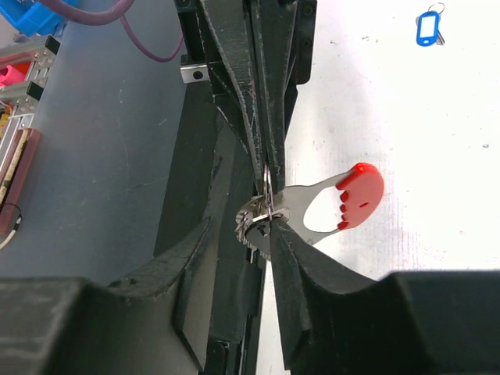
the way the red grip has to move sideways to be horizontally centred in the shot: left.
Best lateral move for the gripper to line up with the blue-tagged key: right.
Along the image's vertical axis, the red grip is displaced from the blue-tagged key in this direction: down.
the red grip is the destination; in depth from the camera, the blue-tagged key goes closer
